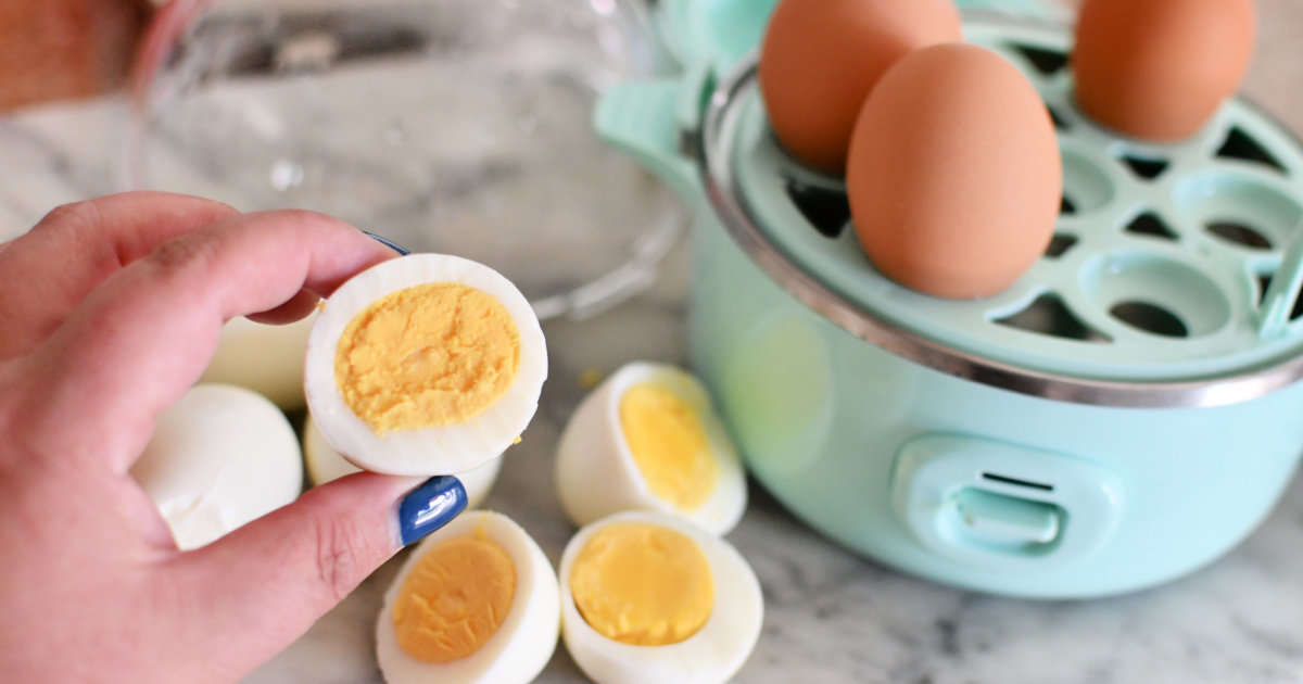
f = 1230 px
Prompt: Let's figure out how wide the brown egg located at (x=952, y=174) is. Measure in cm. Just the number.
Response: 4.8

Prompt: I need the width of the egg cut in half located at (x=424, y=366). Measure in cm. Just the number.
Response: 4.3

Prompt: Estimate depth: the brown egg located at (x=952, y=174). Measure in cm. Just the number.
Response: 27.1

